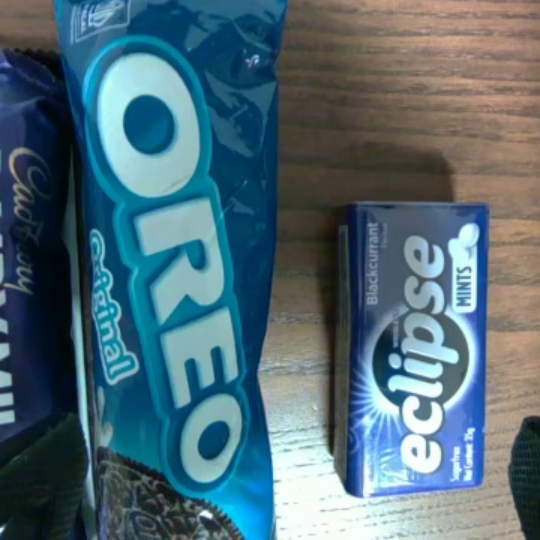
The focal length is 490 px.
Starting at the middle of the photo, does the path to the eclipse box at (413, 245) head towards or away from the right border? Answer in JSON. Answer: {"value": "towards"}
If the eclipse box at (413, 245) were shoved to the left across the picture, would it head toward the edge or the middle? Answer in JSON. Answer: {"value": "the middle"}
